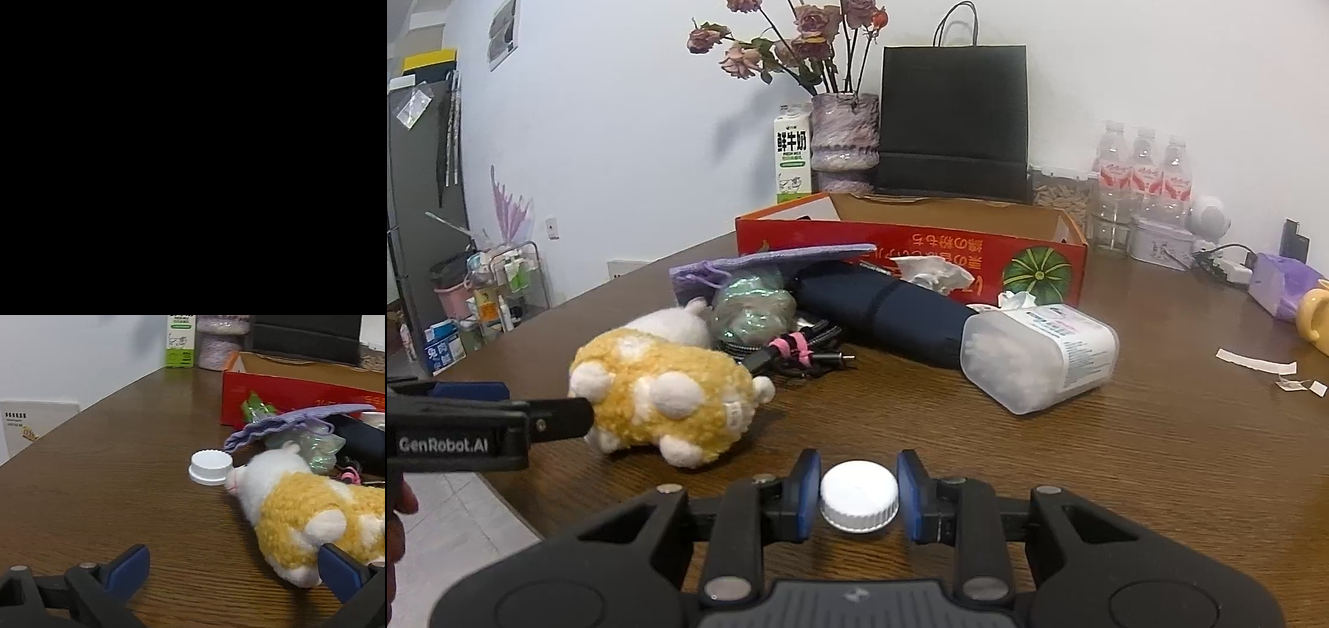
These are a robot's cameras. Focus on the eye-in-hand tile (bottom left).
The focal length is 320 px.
(1) I'm trying to tell which is farther from the camera, the spot at x=222, y=367 or the plush toy @ x=322, y=513.
Solution: The spot at x=222, y=367.
(2) Compare the spot at x=353, y=517 with the spot at x=162, y=352: which one is closer to the camera?
Solution: The spot at x=353, y=517.
(3) How far into the scene is the spot at x=41, y=402, counting from the camera? In inches, please.
Solution: 42.4 inches.
